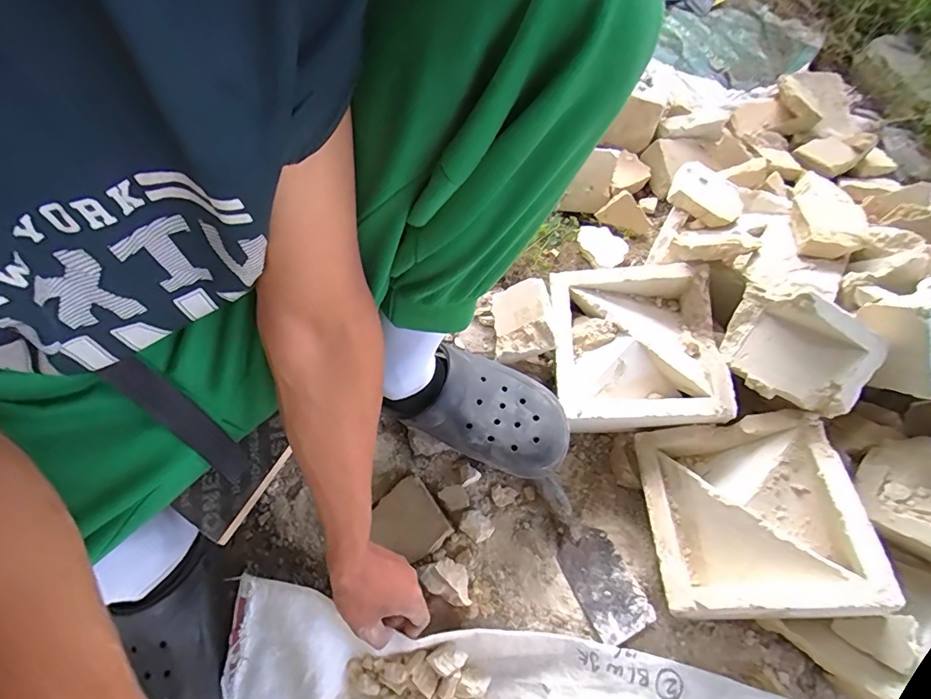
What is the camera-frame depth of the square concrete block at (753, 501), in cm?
52.6
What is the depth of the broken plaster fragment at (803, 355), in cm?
50.2
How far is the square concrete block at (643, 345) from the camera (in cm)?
58.7
